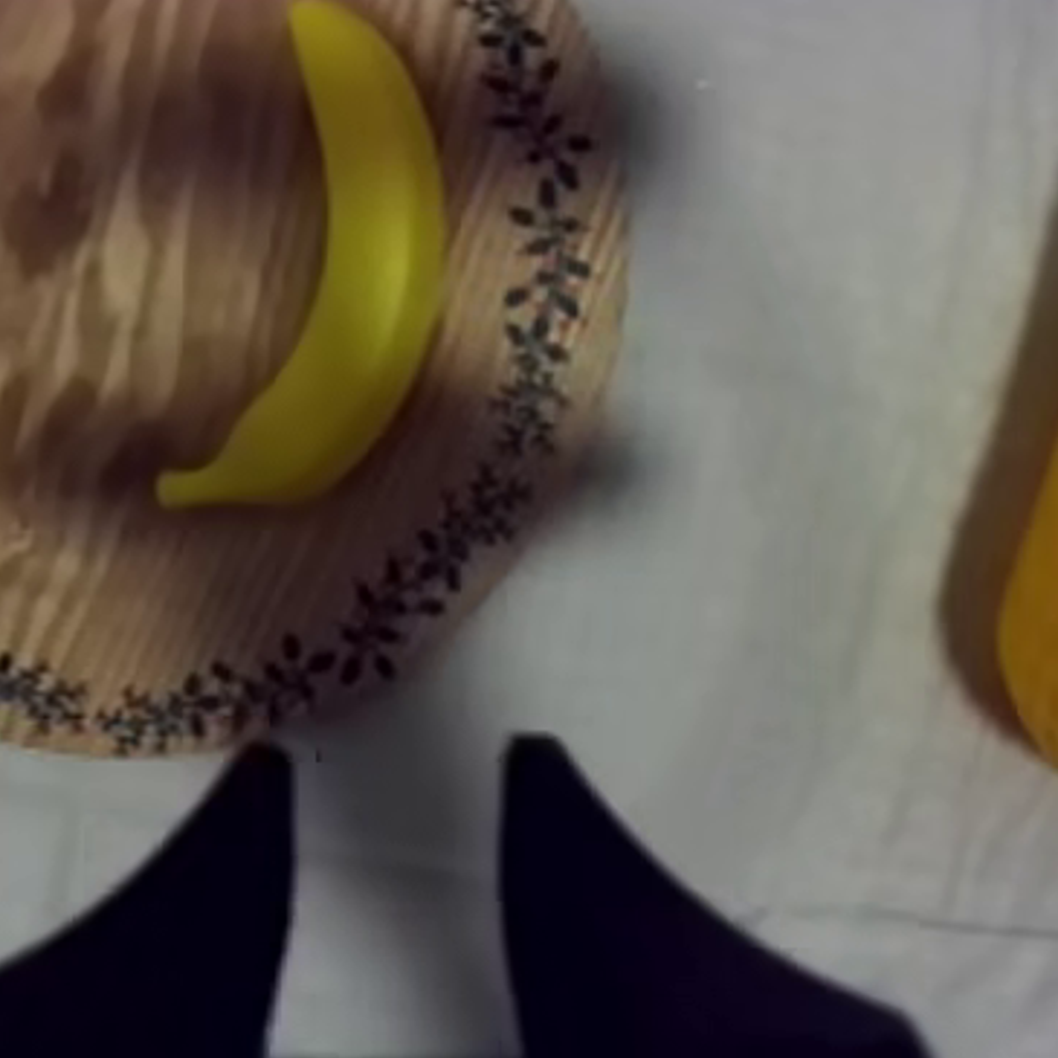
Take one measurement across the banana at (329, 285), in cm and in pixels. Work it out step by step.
Real size ≈ 12.7 cm
Edges: (268, 502), (395, 53)
Size in pixels = √((395 − 268)² + (502 − 53)²) = 467 px
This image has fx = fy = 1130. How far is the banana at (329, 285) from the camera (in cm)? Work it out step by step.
Depth = focal length × real size / size in pixels = 1130 × 12.7 / 467 = 30.7 cm
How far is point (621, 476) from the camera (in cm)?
32.7
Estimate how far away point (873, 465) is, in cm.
32.7
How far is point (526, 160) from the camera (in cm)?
29.8
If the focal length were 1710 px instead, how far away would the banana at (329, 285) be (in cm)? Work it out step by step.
Depth = focal length × real size / size in pixels = 1710 × 12.7 / 467 = 46.5 cm
